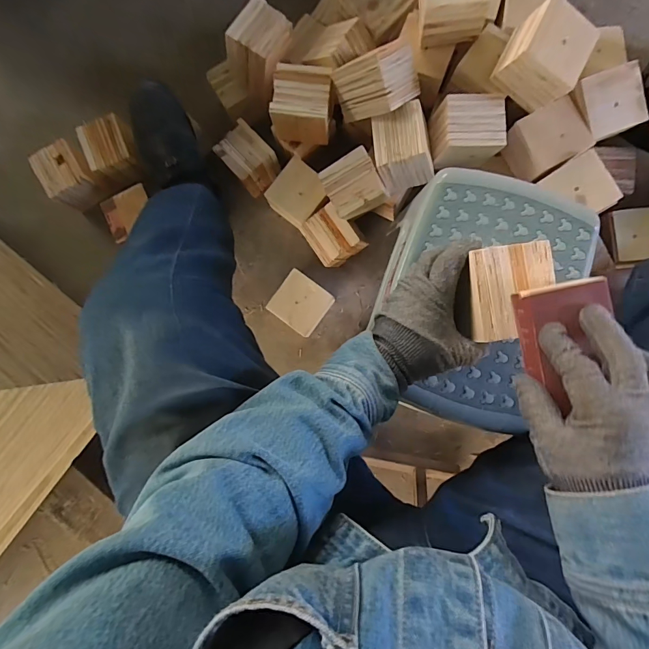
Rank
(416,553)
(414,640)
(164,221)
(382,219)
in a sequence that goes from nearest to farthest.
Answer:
(414,640) → (416,553) → (164,221) → (382,219)

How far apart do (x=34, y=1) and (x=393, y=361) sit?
3.926 ft

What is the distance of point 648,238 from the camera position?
68.1cm

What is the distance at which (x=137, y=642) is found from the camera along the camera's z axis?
183 millimetres

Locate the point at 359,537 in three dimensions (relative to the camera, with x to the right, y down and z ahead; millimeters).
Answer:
(28, 170, 304)

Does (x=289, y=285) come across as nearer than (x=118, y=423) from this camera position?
No

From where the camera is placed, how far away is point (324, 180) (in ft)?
2.088

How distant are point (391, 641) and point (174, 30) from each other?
3.867ft

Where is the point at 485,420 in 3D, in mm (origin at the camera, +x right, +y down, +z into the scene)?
(197, 118, 467)

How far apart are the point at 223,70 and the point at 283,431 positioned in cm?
76.1

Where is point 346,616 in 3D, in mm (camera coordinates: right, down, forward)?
(11, 147, 192)

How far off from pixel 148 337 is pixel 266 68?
0.548 metres

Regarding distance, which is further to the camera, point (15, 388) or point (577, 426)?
point (15, 388)

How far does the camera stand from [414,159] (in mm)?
590

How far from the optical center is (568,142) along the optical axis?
0.612m

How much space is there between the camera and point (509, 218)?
1.554ft

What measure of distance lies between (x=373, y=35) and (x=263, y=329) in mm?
566

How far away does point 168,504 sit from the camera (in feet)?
0.827

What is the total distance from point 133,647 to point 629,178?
89.0cm

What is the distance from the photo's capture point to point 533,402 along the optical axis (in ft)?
1.101

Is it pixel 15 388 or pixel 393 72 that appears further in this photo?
pixel 393 72

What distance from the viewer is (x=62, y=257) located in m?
0.926

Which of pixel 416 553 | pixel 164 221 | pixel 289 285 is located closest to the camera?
pixel 416 553
